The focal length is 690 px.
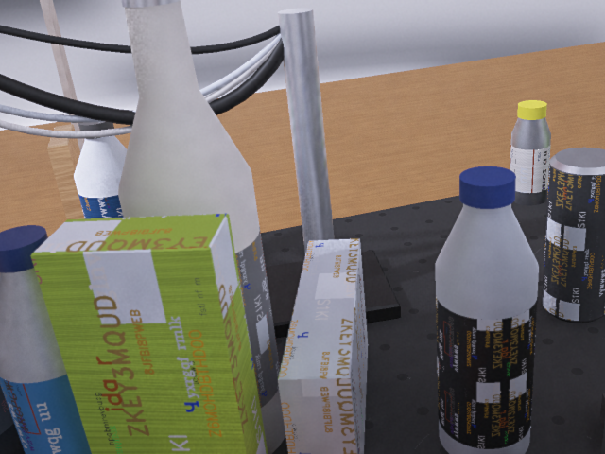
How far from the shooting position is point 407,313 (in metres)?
0.584

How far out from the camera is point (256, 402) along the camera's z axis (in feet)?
1.271

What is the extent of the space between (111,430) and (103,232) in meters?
0.108

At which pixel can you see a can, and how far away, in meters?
(580, 233), 0.507 meters

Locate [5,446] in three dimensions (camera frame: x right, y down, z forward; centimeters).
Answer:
(-18.8, 13.9, 44.3)

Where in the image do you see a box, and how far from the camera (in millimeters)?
(326,354), 382 millimeters

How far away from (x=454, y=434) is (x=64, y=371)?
0.232 meters

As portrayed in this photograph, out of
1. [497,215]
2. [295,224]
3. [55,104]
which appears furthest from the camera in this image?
[295,224]

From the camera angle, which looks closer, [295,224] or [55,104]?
[55,104]

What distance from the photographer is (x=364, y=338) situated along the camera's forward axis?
1.656 feet

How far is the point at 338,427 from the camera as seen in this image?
37.7 cm

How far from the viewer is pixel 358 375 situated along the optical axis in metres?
0.428

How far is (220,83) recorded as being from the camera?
0.527 metres

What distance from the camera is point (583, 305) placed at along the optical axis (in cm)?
53.2

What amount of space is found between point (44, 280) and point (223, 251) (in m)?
0.084

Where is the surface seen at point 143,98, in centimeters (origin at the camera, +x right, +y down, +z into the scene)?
(-8.4, -6.8, 36.7)

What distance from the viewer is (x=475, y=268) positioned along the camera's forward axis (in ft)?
1.207

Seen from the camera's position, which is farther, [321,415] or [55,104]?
[55,104]

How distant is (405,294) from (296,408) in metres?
0.259

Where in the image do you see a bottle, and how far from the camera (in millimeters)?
(486, 321), 374 millimeters
